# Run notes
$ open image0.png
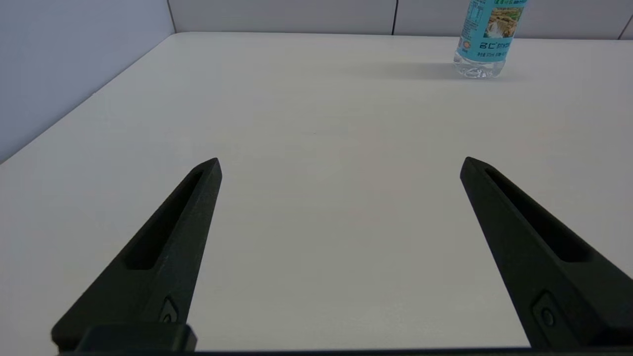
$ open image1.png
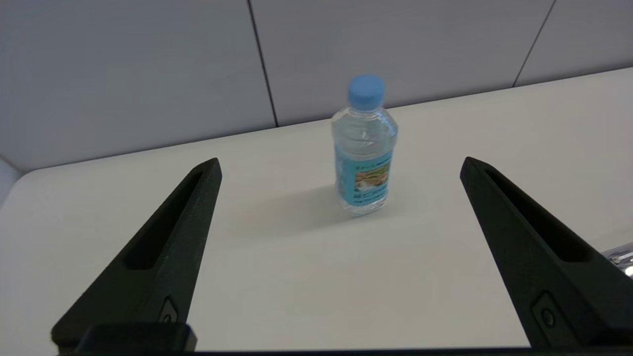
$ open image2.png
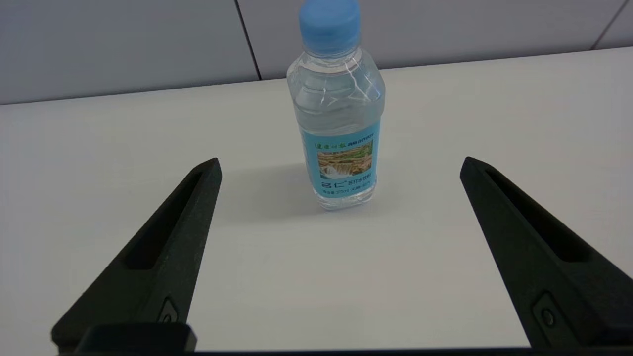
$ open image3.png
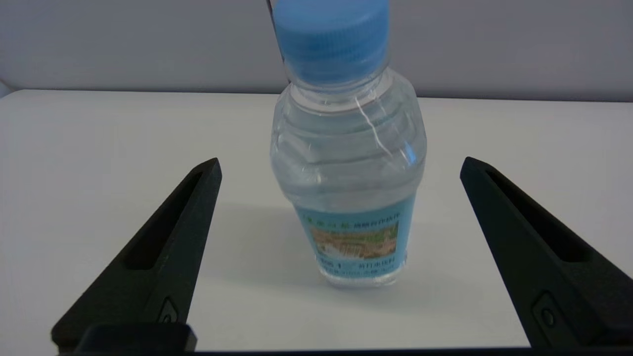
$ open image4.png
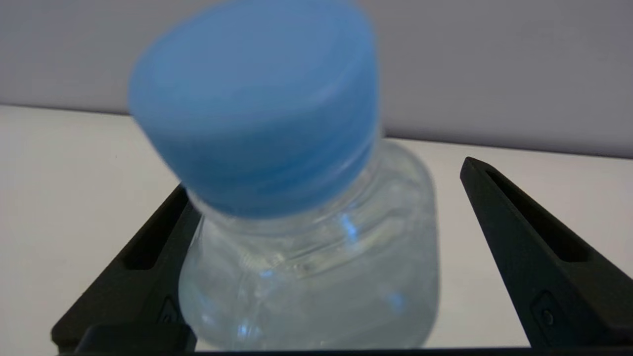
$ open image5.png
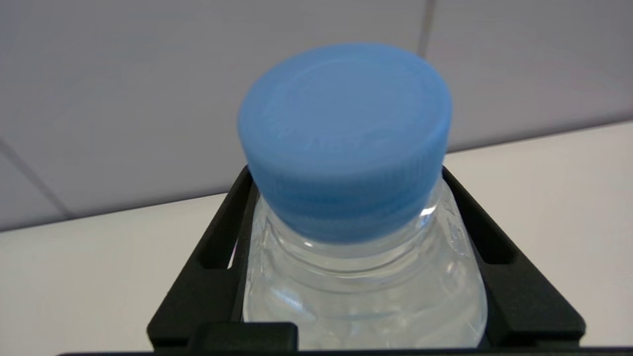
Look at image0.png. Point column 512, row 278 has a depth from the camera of 9 centimeters.
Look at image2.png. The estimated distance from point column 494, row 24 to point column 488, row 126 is 12 centimeters.
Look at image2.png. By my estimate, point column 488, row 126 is 34 centimeters from the camera.
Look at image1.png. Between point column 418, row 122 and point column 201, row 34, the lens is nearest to point column 201, row 34.
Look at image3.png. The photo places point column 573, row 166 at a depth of 24 centimeters.
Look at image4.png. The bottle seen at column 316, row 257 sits 20 centimeters from the camera.
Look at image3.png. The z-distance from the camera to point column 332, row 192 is 12 centimeters.
